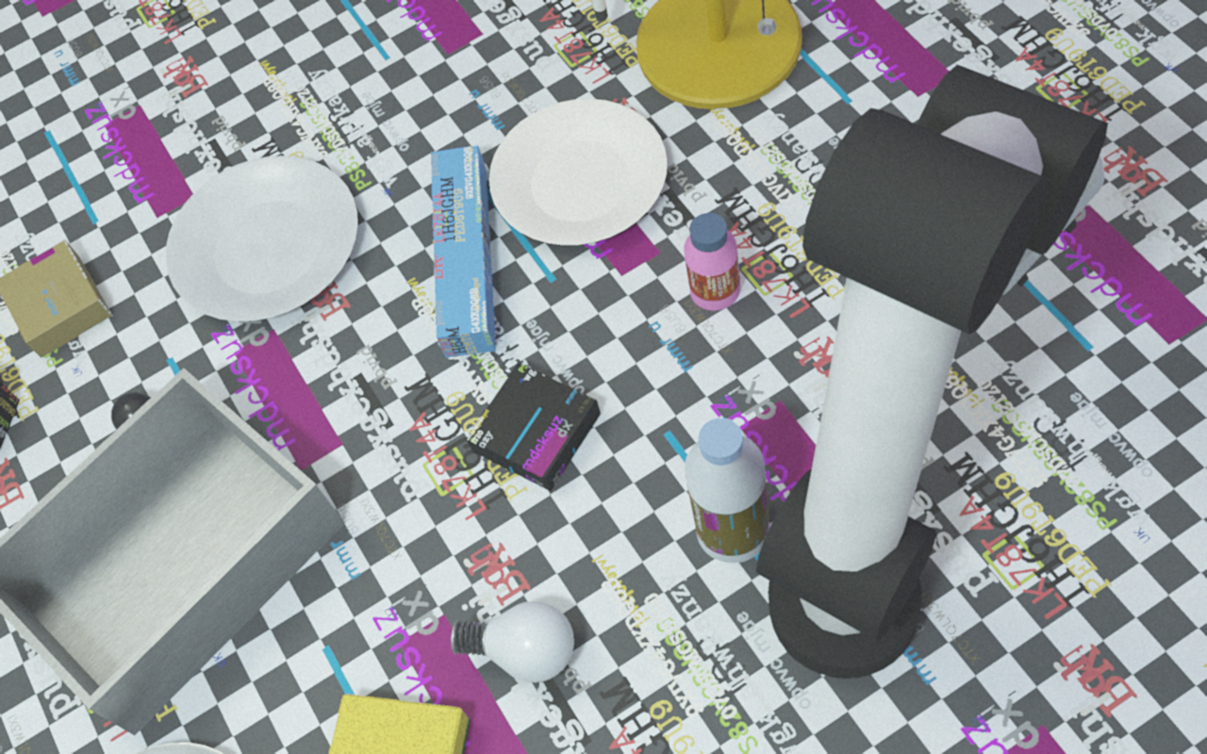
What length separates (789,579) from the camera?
943mm

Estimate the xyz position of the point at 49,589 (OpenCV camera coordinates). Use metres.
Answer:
(-0.454, 0.174, 1.151)

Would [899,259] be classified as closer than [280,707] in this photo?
Yes

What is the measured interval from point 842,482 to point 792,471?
0.27 meters

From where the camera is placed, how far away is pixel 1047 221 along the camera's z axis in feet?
2.62

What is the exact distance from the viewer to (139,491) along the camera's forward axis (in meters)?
1.18

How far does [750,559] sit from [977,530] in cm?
17.4

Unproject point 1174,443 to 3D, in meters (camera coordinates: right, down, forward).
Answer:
(0.441, 0.051, 1.084)

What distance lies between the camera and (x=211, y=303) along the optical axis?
49.15 inches

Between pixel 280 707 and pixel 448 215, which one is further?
pixel 448 215

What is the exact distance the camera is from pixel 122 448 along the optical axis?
113.3 centimetres

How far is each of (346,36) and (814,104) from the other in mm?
473

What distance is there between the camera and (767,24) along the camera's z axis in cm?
116.2

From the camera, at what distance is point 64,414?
1.23 meters

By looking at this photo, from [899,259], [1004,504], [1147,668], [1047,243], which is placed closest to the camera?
[899,259]

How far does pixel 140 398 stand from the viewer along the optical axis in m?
1.19

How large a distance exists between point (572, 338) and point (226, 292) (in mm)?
322
